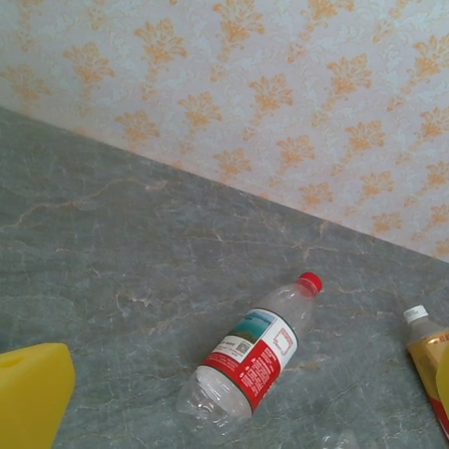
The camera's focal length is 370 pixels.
**Question:** Hey, how wide's the white-labelled bottle seen at (226, 388)? Tell me briefly.
**Answer:** Looks like 6cm.

**Question:** Need depth of the white-labelled bottle seen at (226, 388) from the camera. Tell me briefly.
**Answer:** 33cm from the camera.

**Question:** Quick question, how long is the white-labelled bottle seen at (226, 388)? Tell me briefly.
**Answer:** Roughly 23cm at its longest.

**Question:** What's the spatial distance between the white-labelled bottle seen at (226, 388) and the white cap seen at (417, 312)? Tell me briefly.
**Answer:** Roughly 32cm.

